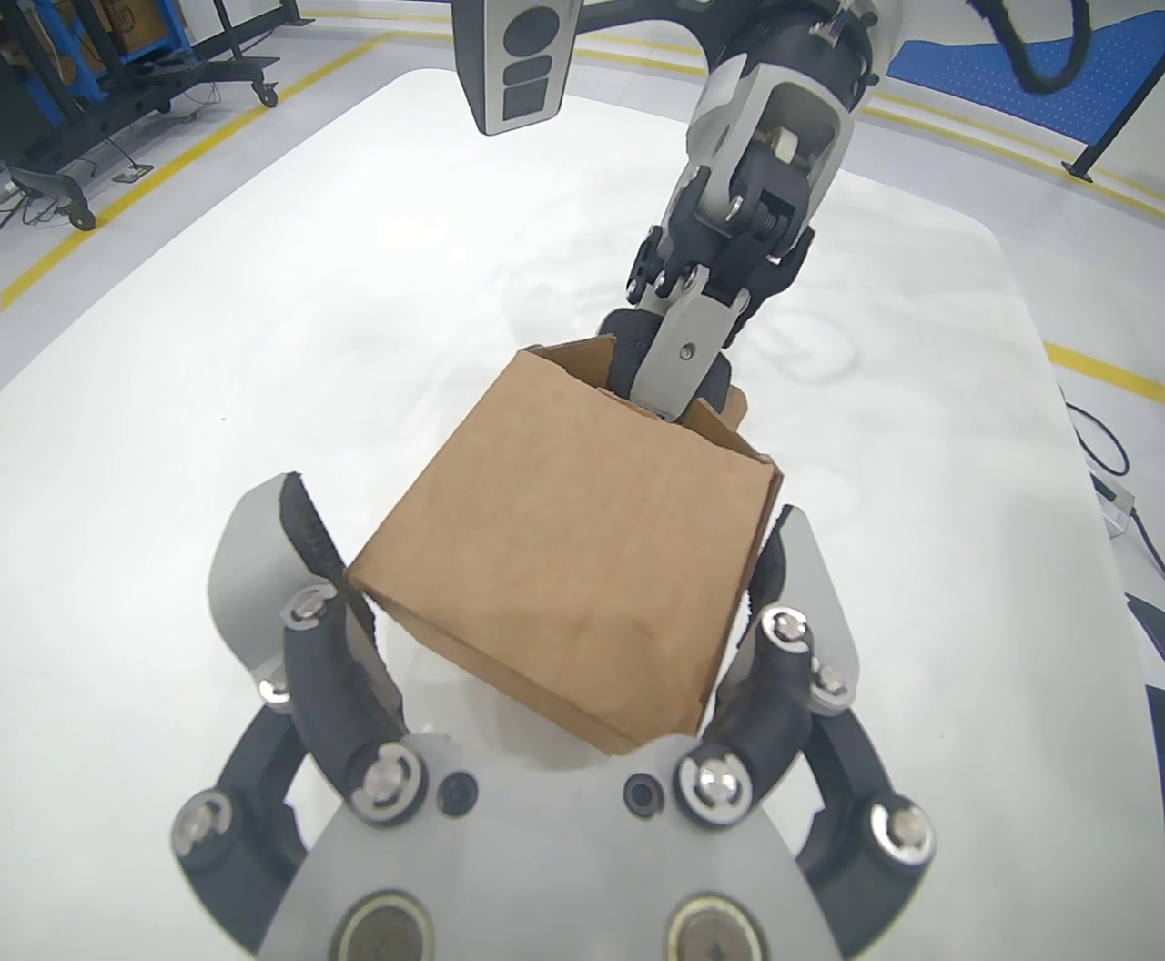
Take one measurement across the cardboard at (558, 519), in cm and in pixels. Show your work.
True span ≈ 8.2 cm
Endpoints: (447, 441), (726, 638)
Apparent span = √((726 - 447)² + (638 - 441)²) = 342 px
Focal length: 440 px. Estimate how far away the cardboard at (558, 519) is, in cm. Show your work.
Distance from the camera = focal length · true span / apparent span = 440 · 8.2 / 342 = 10.5 cm
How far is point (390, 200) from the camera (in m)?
0.30
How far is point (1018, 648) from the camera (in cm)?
18.2
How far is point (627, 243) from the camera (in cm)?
29.8
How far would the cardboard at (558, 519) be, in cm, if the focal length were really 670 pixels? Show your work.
Distance from the camera = focal length · true span / apparent span = 670 · 8.2 / 342 = 16.1 cm
